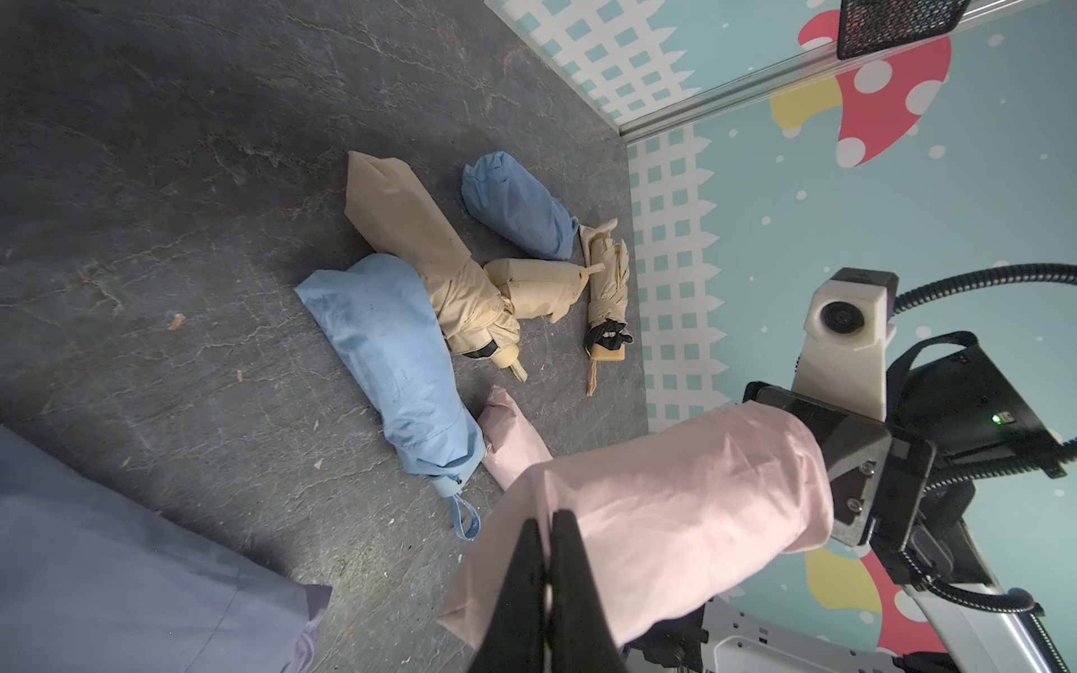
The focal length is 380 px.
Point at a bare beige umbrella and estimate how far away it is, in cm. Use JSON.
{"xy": [390, 208], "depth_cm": 25.1}
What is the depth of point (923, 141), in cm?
57.6
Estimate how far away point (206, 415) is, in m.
0.202
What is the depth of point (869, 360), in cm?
21.3
